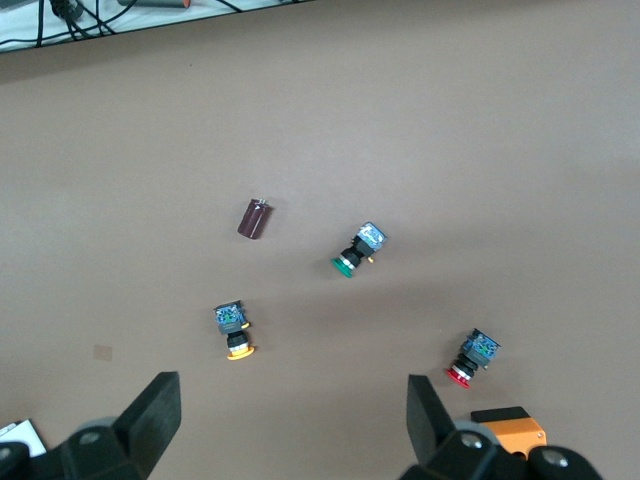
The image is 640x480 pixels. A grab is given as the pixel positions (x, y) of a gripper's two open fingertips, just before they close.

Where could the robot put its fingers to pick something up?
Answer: [[344, 236], [374, 262]]

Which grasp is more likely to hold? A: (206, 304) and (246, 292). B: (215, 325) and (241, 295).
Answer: B

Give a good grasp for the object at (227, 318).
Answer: [[213, 314], [256, 336]]

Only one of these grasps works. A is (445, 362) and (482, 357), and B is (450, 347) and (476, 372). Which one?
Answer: B

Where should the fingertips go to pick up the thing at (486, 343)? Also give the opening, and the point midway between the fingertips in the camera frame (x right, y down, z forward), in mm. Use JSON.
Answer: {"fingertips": [[445, 375], [495, 335]], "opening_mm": 90, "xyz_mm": [212, 164, 552]}

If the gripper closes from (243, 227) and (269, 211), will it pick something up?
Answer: No

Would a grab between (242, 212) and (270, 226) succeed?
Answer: Yes

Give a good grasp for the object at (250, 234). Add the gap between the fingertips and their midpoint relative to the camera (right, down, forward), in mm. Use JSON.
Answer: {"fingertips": [[241, 211], [272, 226]], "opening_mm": 49, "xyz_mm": [-93, -32, 551]}

